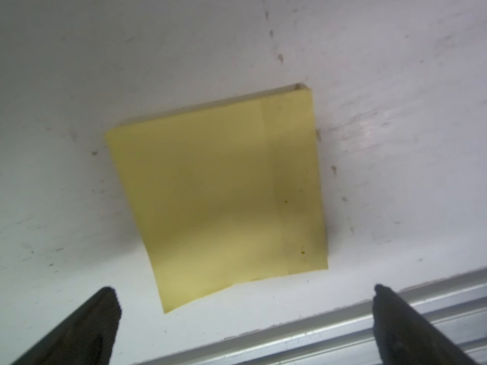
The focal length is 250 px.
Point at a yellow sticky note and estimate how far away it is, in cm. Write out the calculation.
Position in the image: (219, 172)
Edges: (135, 221), (318, 171)
Apparent size = sqrt((318 - 135)^2 + (221 - 171)^2) = 190 px
Physical size ≈ 8.1 cm
Distance = focal length * physical size / apparent size = 250 * 8.1 / 190 = 10.7 cm
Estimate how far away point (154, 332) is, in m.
0.138
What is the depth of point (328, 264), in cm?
12.2
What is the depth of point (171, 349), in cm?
14.3
